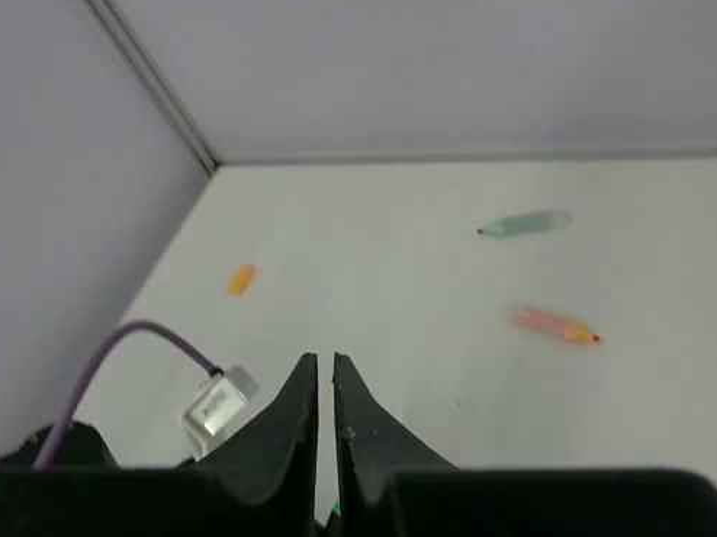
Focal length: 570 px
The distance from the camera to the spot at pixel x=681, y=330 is 0.556 meters.
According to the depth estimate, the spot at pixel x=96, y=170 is 0.857 meters from the camera.
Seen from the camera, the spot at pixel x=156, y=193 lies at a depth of 0.964 meters.
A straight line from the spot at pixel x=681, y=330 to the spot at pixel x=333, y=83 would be 0.537 meters long.
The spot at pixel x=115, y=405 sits 0.741 meters from the camera.
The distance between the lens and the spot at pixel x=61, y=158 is 0.805 meters.
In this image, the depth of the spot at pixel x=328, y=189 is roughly 0.870 meters.
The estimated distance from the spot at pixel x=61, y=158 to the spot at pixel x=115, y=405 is 0.364 meters.
